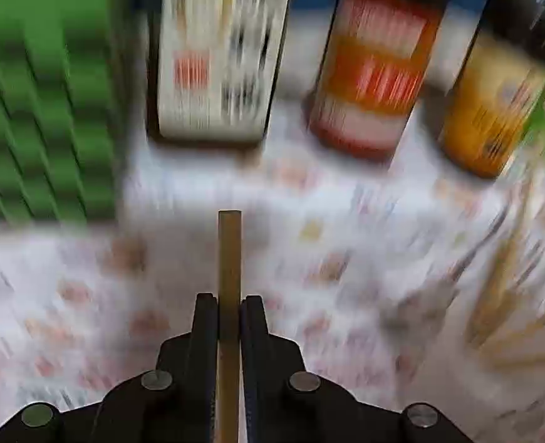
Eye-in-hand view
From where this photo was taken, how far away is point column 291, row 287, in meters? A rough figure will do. 0.25 m
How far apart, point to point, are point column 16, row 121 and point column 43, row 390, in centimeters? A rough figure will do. 20 cm
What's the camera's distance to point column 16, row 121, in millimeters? 113 mm
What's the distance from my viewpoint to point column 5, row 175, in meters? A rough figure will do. 0.13 m
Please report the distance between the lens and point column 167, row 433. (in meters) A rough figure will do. 0.07 m
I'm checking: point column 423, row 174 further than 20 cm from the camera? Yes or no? yes
